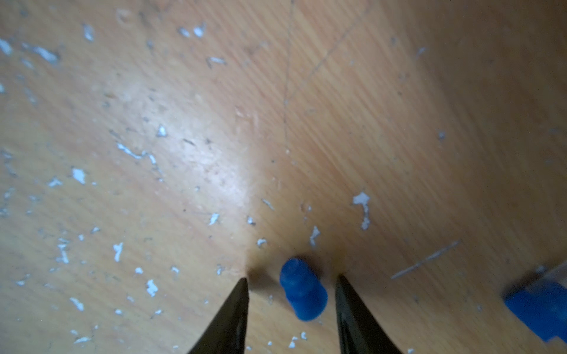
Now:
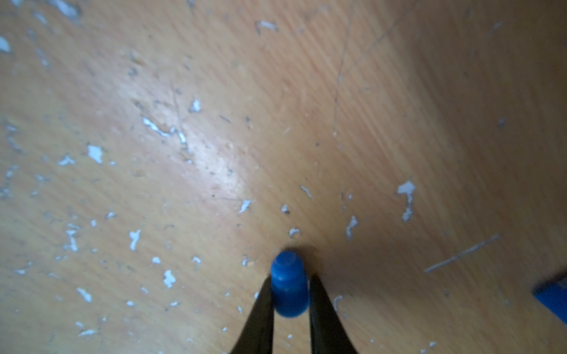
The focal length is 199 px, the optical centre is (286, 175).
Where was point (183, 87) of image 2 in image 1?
[150, 116]
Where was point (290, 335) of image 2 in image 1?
[269, 342]
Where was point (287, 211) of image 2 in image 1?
[253, 223]
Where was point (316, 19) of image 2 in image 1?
[259, 53]
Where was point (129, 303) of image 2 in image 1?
[118, 311]
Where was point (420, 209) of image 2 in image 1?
[377, 218]
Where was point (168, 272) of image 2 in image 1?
[151, 281]
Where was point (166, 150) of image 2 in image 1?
[140, 171]
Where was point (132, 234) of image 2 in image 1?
[115, 246]
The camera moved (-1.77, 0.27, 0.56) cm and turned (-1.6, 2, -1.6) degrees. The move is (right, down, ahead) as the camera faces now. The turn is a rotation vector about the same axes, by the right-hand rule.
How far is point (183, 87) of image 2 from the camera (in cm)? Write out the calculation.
In image 1: (150, 116)
Lens distortion: small, but non-square pixels can throw off triangulation
Depth by eye ~ 6.2 cm
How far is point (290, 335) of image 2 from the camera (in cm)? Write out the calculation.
In image 1: (269, 342)
Lens distortion: small, but non-square pixels can throw off triangulation
Depth by eye ~ 10.8 cm
